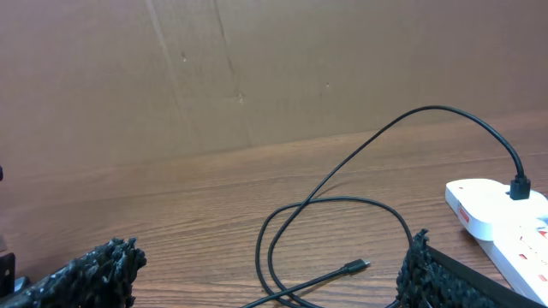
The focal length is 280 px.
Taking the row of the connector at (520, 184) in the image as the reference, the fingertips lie below it.
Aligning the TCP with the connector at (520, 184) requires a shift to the right.
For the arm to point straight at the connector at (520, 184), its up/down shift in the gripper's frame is 62 millimeters down.
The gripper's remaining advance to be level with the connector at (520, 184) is 151 millimeters.
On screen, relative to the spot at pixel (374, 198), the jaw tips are lower.
